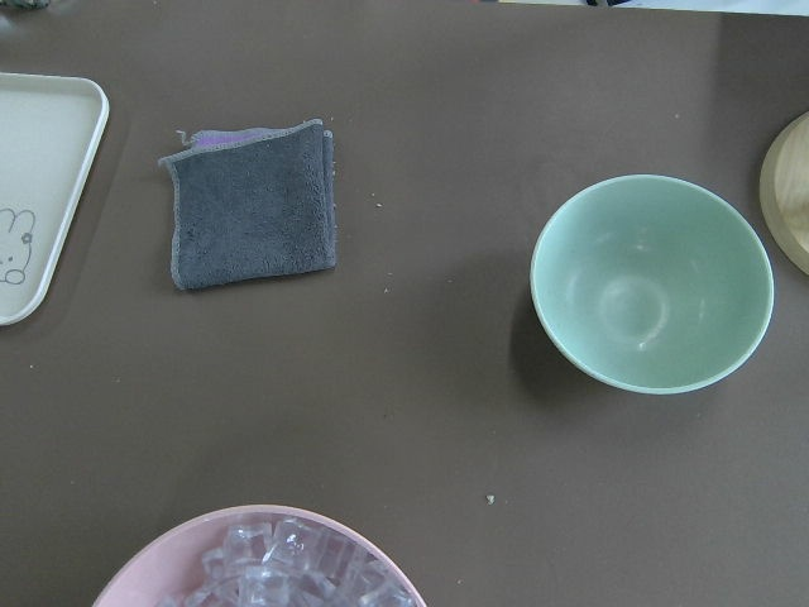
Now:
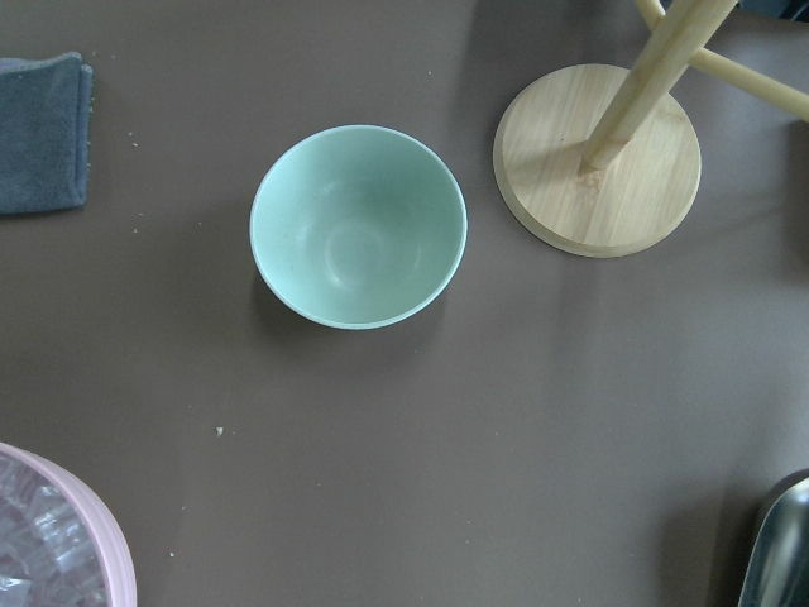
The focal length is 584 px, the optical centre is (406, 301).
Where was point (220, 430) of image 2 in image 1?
[491, 498]
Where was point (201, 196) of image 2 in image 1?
[449, 254]
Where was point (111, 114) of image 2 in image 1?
[353, 176]
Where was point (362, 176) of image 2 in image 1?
[632, 227]
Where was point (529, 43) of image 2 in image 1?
[783, 79]
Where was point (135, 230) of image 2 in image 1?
[386, 290]
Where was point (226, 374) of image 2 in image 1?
[493, 439]
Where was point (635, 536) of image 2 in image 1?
out of view
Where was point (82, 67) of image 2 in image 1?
[325, 133]
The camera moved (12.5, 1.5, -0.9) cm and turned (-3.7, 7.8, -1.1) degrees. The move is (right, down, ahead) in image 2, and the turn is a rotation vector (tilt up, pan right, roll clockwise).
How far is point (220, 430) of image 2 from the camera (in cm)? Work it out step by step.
In image 1: (491, 498)
Lens distortion: small
Corrected for the turn = (491, 498) rotated by (3.7, -7.8, 1.1) degrees = (407, 456)
Disparity in x = 407 - 220 = 187 px
Pixels from centre = 407 - 406 = 1 px
Depth = (focal length × move right - pixels from centre × move ahead) / disparity = (584 × 12.5 - 1 × (-0.9)) / 187 = (7300 - (-0.9)) / 187 = 7300.9 / 187 = 39.0 cm
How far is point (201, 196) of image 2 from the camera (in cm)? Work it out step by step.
In image 1: (449, 254)
Lens distortion: small
Corrected for the turn = (449, 254) rotated by (3.7, -7.8, 1.1) degrees = (371, 216)
Disparity in x = 371 - 201 = 170 px
Pixels from centre = 371 - 406 = -35 px
Depth = (focal length × move right - pixels from centre × move ahead) / disparity = (584 × 12.5 - (-35) × (-0.9)) / 170 = (7300 - 31.5) / 170 = 7268.5 / 170 = 42.8 cm
